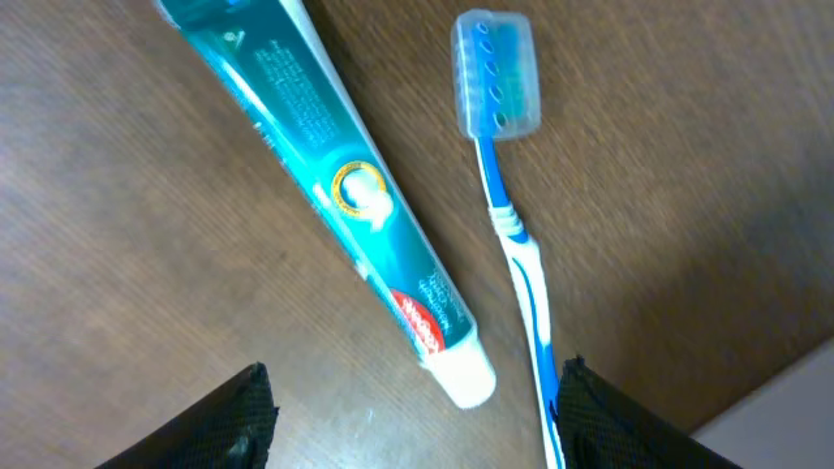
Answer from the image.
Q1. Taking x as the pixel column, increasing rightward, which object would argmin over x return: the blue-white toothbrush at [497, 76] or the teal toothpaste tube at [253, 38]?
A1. the teal toothpaste tube

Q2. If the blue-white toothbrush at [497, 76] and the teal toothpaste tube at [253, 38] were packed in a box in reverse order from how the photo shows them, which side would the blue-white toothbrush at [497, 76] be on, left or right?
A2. left

